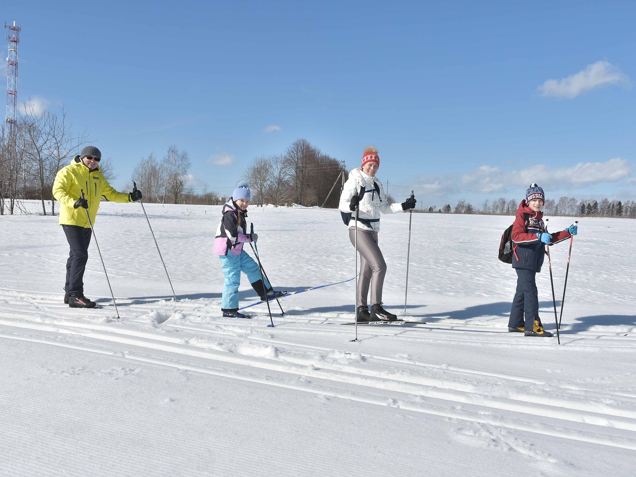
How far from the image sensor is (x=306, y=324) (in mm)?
4717

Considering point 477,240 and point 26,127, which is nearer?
point 477,240

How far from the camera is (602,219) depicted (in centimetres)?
4085

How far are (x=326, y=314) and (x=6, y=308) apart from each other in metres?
3.71

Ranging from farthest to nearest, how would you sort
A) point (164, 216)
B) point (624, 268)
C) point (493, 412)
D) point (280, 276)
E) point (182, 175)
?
1. point (182, 175)
2. point (164, 216)
3. point (624, 268)
4. point (280, 276)
5. point (493, 412)

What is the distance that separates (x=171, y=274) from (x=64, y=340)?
4.57 metres

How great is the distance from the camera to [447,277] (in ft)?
28.7

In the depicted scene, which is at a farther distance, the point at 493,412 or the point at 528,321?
the point at 528,321

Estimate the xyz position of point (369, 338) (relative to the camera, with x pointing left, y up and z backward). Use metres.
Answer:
(-0.52, -1.01, -4.21)

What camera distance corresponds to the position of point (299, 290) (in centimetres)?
700

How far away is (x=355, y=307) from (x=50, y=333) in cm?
347

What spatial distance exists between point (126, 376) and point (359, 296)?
107 inches

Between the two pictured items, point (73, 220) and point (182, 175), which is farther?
point (182, 175)

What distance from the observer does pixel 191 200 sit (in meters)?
55.4

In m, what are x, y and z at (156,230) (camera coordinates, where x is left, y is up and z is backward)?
(6.71, 0.34, -17.51)

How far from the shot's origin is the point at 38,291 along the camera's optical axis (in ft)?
20.0

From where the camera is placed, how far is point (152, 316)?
464 centimetres

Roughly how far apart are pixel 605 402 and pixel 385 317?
249cm

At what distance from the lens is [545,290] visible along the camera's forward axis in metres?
7.68

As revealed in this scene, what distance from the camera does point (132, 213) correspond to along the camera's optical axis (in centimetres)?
2487

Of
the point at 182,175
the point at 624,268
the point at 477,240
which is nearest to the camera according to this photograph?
the point at 624,268

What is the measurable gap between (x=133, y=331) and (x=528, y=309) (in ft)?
13.5

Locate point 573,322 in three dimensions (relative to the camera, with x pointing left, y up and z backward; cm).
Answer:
(-329, -108, -527)
